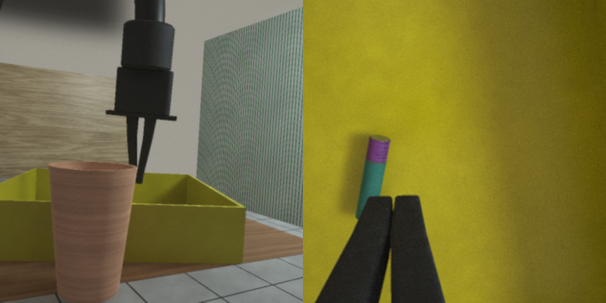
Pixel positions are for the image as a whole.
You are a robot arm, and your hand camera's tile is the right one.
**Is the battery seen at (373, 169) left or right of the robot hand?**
left

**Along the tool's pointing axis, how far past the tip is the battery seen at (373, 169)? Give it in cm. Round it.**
4

